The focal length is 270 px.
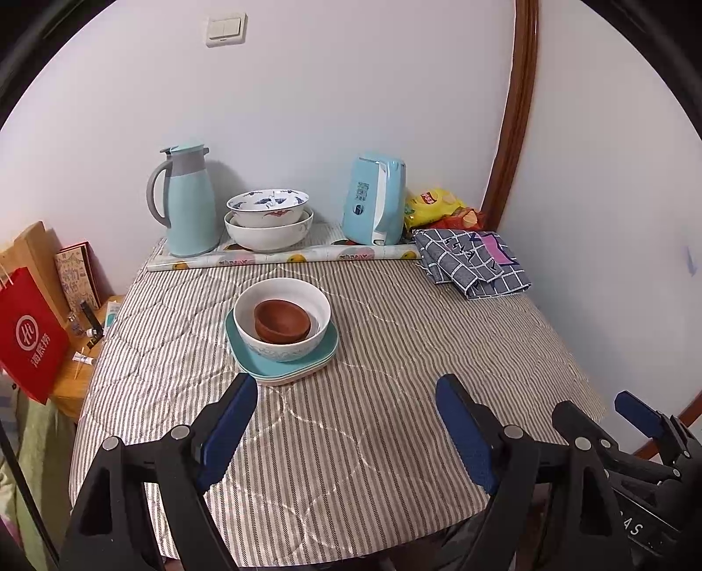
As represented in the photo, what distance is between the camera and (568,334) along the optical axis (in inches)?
20.94

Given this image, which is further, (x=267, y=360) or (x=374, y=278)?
(x=374, y=278)

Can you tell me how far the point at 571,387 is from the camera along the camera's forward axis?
360 millimetres

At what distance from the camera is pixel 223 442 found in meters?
0.08

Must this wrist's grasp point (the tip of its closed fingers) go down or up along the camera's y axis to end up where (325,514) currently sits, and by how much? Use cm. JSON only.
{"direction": "down", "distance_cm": 18.0}

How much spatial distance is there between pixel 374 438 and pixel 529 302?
1.663ft

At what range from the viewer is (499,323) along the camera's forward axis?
0.47 metres

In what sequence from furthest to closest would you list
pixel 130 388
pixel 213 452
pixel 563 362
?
pixel 563 362, pixel 130 388, pixel 213 452

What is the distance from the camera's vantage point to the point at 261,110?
1.572 ft

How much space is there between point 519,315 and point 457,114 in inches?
22.14

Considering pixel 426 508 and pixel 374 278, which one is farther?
pixel 374 278

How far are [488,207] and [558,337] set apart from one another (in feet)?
1.61

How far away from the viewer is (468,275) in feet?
1.57

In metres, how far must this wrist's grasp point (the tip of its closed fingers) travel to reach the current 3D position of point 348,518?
0.20

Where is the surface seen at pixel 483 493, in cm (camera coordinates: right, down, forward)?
(16.5, 22.6, 23.6)

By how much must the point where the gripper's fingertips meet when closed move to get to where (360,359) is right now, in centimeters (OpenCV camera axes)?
(2.0, 4.3, 24.7)

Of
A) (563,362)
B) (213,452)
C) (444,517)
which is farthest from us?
(563,362)

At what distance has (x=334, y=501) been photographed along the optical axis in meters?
0.23

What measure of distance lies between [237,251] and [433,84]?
2.147ft

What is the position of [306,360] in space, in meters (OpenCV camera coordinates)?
(-0.050, 0.069, 0.330)

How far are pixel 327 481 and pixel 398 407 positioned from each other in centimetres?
13.0

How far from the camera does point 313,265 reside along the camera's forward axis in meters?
0.54

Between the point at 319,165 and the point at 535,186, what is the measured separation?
61.5 cm

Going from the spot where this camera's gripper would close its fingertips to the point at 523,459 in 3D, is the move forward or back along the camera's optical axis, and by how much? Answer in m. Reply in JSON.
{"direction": "back", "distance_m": 0.071}

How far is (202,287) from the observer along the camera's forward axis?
0.45 metres

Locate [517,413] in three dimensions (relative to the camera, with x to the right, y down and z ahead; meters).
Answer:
(0.256, 0.162, 0.323)
